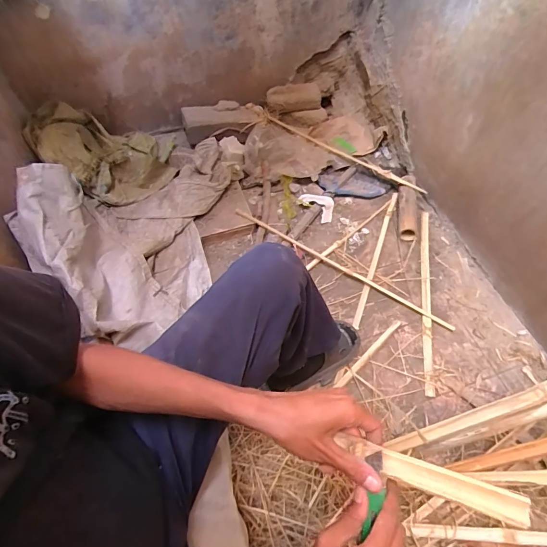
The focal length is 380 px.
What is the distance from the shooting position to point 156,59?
4.302ft

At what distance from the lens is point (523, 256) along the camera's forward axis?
3.239ft

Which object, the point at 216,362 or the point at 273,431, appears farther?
the point at 216,362

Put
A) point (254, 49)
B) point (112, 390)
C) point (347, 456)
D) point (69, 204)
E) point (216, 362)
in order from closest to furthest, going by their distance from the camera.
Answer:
1. point (347, 456)
2. point (112, 390)
3. point (216, 362)
4. point (69, 204)
5. point (254, 49)

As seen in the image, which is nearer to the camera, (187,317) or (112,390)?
(112,390)

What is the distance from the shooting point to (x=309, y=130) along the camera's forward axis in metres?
1.433

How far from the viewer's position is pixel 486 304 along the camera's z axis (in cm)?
108.0

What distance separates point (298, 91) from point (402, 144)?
1.460 feet

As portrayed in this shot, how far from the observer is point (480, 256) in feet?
3.740

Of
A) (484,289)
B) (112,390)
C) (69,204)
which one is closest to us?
(112,390)

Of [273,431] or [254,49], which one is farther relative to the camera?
[254,49]

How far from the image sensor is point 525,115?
864 mm

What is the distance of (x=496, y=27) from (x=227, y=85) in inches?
36.49

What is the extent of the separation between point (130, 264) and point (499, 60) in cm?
105.2

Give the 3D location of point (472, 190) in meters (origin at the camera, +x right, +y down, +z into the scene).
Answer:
(0.565, -0.236, 1.072)

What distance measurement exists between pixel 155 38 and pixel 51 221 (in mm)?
735

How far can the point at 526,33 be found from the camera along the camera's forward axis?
30.83 inches

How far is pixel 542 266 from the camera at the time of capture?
93.7 centimetres

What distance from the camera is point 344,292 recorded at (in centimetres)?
112.0

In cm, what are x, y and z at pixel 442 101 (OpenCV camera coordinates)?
(48.2, -49.0, 107.6)

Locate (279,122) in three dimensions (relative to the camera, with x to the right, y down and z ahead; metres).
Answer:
(0.025, -0.581, 1.453)

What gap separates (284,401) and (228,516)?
353 mm

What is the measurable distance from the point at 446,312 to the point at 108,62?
1321 millimetres
